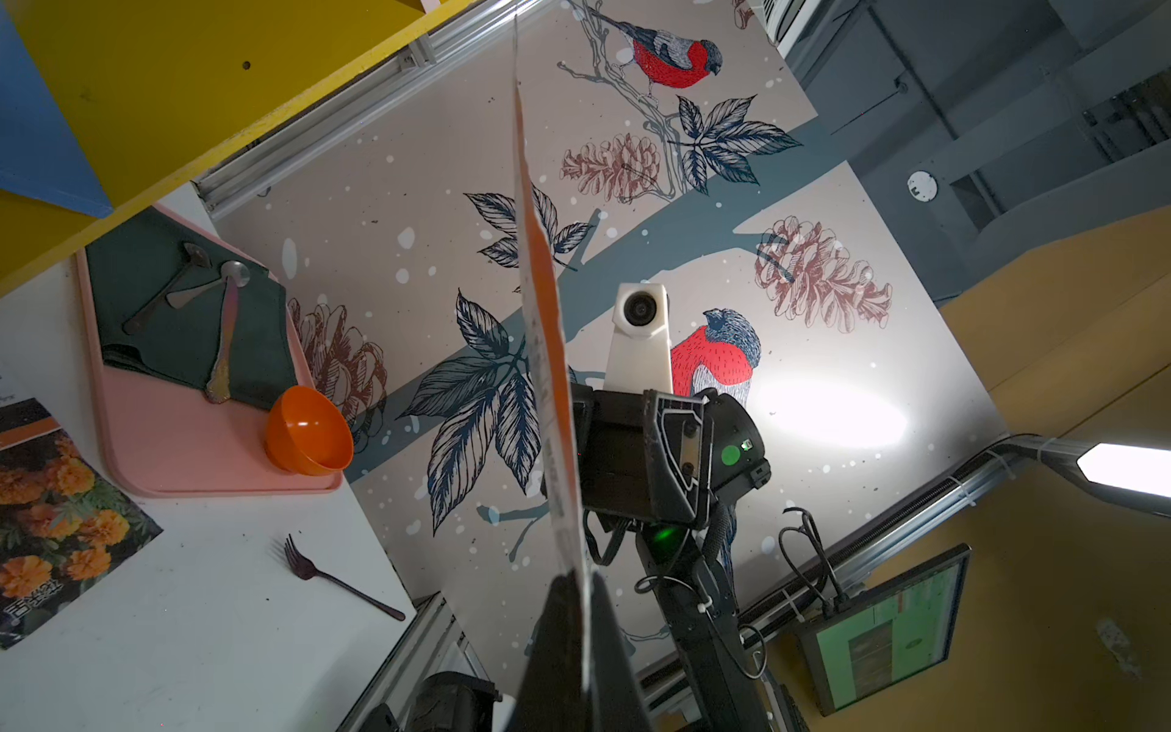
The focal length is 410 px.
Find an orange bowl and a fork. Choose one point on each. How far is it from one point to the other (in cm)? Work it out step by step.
Orange bowl: at (311, 428), depth ≈ 53.1 cm
Fork: at (302, 565), depth ≈ 45.5 cm
Offset across the image ≈ 13.6 cm
Depth offset = 53.1 - 45.5 = 7.6 cm
Distance = sqrt(offset across the image^2 + depth offset^2) = sqrt(13.6^2 + 7.6^2) = 15.6 cm
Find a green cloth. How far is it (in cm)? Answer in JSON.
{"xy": [136, 257], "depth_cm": 45.8}
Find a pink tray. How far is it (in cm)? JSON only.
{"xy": [180, 446], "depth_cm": 39.7}
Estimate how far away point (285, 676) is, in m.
0.380
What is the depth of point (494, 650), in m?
0.675
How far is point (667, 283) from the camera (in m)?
0.694
